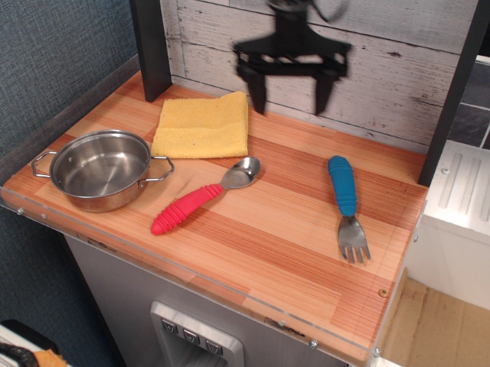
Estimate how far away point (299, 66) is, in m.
0.41
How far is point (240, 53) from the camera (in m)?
0.41
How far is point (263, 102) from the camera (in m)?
0.44
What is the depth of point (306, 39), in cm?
38.3
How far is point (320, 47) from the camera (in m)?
0.40
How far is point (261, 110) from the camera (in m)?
0.44
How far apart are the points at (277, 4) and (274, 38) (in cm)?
3.2
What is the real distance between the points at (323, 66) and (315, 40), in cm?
2.4
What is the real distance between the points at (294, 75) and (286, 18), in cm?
6.0
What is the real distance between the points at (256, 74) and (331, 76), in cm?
6.5
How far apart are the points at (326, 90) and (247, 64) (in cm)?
7.4
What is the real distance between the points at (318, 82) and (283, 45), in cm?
4.7
